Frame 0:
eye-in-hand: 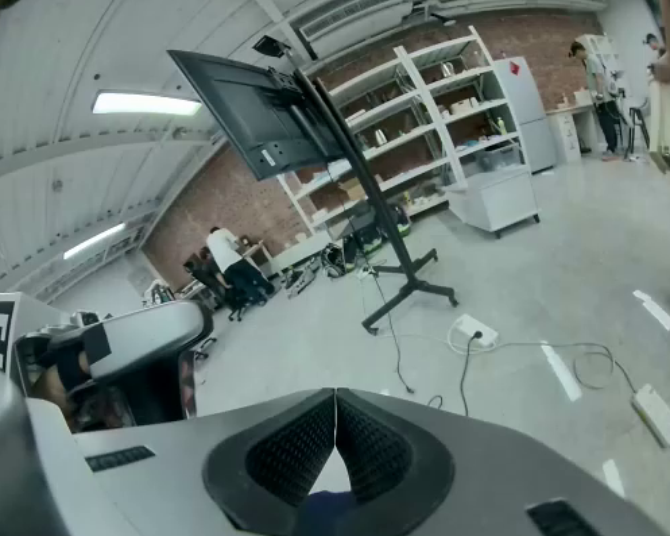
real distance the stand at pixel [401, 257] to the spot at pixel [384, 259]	0.82 meters
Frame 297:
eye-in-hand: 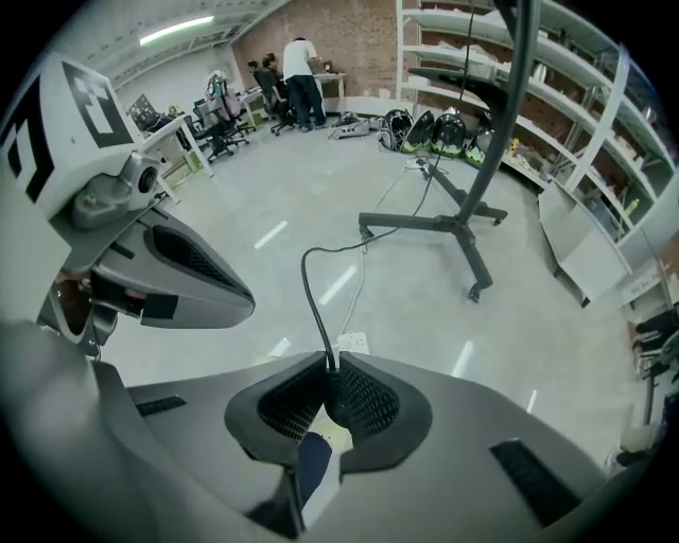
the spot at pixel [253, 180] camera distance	1.09 meters
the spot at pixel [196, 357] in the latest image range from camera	0.49 meters
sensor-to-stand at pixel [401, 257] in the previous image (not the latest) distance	1.18 meters
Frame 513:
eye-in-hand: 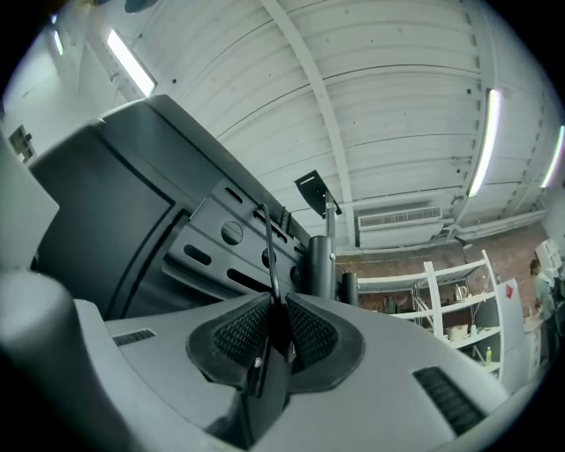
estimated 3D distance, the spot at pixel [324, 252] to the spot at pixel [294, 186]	1.70 meters
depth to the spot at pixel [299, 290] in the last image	0.22 meters
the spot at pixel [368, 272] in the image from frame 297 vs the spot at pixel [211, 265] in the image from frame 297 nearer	The spot at pixel [211, 265] in the image from frame 297
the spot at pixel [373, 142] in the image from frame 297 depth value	1.27 meters
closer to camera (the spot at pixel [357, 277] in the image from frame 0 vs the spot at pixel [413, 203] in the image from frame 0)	The spot at pixel [357, 277] in the image from frame 0
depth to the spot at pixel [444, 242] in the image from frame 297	0.64 meters
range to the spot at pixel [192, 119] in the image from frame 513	0.27 meters
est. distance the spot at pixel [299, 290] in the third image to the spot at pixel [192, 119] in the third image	0.50 meters
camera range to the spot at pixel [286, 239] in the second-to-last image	0.73 meters
